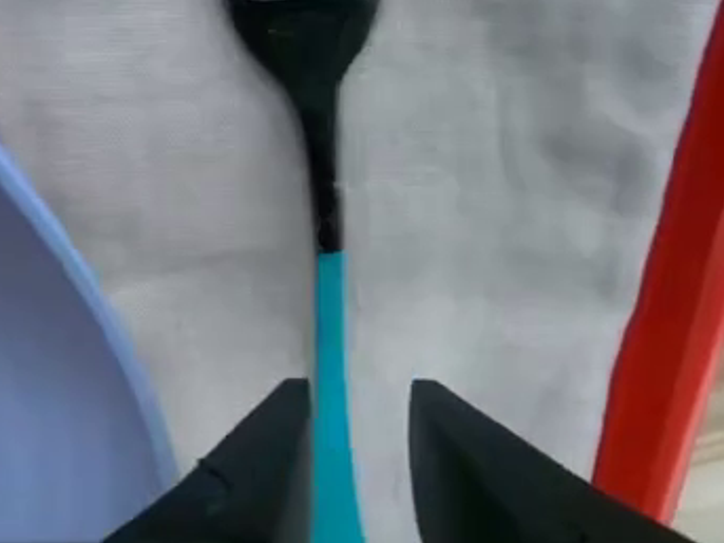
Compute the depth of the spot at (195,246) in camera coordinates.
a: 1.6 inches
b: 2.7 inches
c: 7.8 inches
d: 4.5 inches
d
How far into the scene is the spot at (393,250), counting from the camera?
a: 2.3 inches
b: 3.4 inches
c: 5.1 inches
c
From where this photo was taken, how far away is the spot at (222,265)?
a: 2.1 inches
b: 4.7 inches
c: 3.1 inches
b
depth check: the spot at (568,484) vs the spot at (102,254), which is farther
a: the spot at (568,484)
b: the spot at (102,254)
b
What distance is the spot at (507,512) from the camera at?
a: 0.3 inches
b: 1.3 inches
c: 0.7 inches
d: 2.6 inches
d
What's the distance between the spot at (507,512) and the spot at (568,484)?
0.4 inches.
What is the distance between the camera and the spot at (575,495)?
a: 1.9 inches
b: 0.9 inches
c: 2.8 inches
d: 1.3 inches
c
